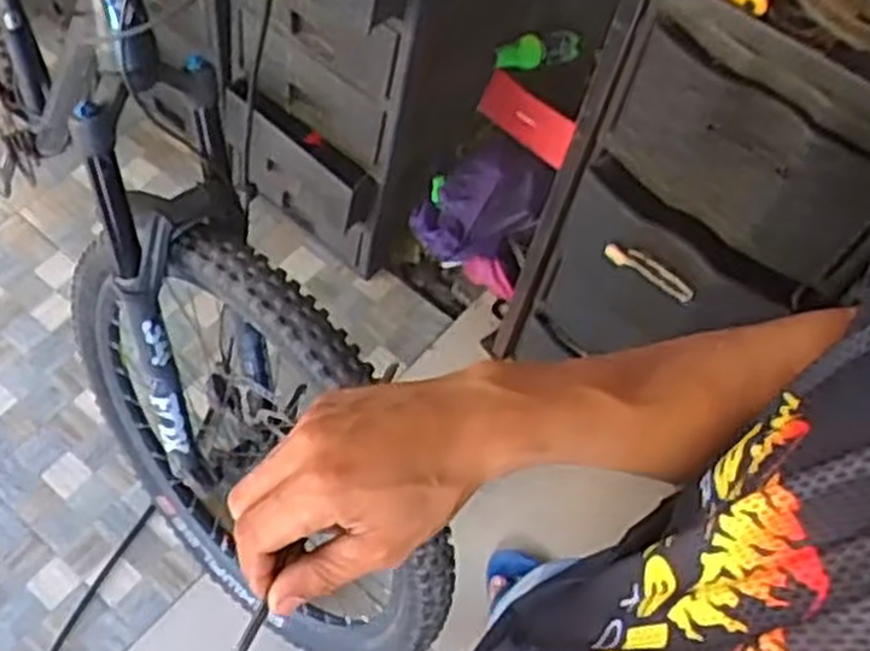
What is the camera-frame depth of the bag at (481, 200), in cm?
156.2
